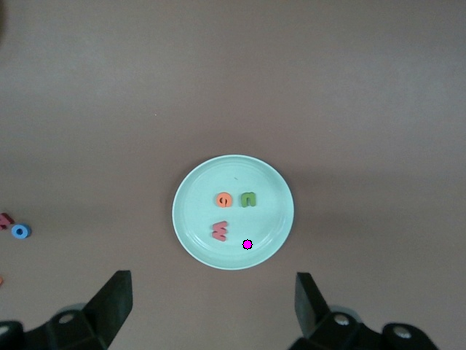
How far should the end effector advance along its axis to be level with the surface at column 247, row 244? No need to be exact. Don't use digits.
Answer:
Thirty-two centimetres
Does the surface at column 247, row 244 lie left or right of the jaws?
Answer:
Right
